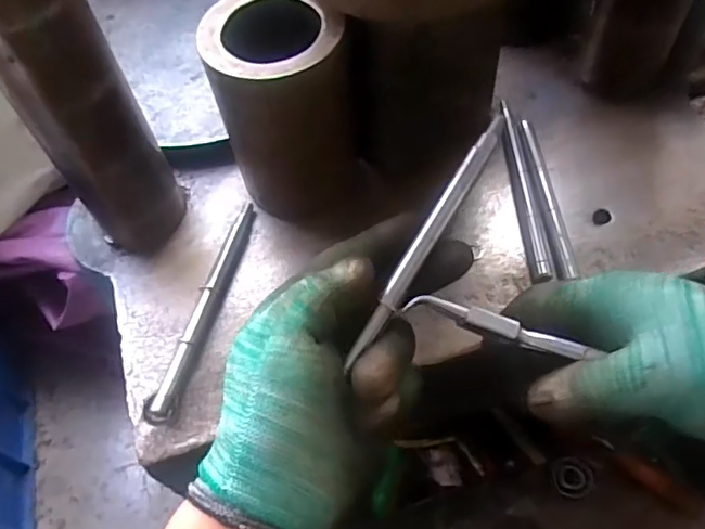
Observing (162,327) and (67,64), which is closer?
(67,64)

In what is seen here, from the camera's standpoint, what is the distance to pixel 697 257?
0.412 m

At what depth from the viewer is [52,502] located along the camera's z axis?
31.59 inches

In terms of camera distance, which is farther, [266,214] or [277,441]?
[266,214]

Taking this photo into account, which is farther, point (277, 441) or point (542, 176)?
point (542, 176)

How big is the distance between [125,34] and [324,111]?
0.900 feet

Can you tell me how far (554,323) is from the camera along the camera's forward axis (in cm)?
30.1

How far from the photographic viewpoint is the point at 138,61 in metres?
0.533

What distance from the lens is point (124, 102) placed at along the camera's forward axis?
1.239ft

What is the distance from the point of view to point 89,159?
380 mm

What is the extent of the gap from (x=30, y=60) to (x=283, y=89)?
0.129m

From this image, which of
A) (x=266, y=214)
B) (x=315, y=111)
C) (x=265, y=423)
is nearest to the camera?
(x=265, y=423)

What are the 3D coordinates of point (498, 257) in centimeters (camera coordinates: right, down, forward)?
(10.0, -0.5, 42.0)

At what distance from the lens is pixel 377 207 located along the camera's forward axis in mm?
485

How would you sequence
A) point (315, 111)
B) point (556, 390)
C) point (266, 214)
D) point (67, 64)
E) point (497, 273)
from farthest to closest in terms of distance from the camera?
point (266, 214) → point (497, 273) → point (315, 111) → point (67, 64) → point (556, 390)

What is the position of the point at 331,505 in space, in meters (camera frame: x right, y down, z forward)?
(-0.009, 0.106, 0.271)

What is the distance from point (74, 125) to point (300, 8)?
15.1 cm

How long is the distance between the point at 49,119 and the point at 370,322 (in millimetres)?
217

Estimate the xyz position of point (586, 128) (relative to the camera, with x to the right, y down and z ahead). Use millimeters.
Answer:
(179, -104, 471)

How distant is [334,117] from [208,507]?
245 millimetres

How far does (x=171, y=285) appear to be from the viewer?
440mm

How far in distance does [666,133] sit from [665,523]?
0.493m

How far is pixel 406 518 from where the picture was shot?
74.7cm
